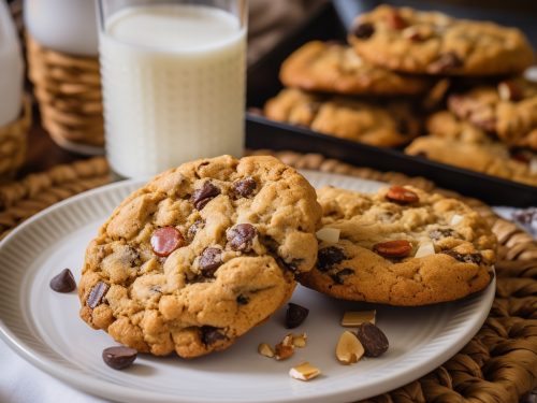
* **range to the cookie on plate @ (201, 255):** 32.7 centimeters.
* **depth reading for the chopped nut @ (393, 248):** 34.6 centimeters.
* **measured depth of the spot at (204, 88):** 43.5 centimeters.
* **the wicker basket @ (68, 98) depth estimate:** 51.1 centimeters.
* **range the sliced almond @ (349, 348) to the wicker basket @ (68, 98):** 25.8 centimeters.
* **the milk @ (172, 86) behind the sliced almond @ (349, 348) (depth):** 10.2 centimeters.
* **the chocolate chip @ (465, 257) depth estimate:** 34.4 centimeters.
